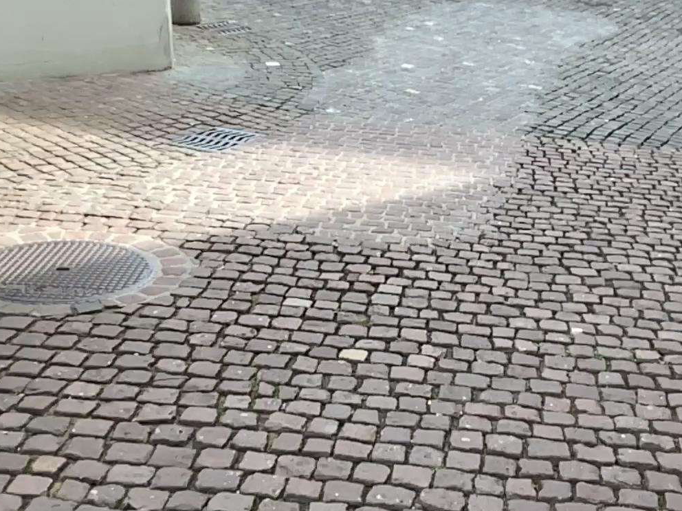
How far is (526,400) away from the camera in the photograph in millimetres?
3378

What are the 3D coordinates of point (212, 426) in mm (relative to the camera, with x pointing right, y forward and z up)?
(-365, 3128, -485)

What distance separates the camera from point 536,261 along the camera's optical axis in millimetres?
4730

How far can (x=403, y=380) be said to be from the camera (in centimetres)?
349

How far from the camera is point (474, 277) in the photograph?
177 inches

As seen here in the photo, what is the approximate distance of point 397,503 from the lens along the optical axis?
2.75 m

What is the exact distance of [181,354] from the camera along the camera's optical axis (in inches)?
142

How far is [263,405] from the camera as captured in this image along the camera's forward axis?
327cm

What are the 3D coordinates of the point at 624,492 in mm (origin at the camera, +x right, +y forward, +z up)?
(736, 2838, -617)

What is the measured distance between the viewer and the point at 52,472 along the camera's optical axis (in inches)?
112

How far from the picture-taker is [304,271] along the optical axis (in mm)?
4468

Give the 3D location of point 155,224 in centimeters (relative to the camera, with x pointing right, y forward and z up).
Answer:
(-84, 499, 14)
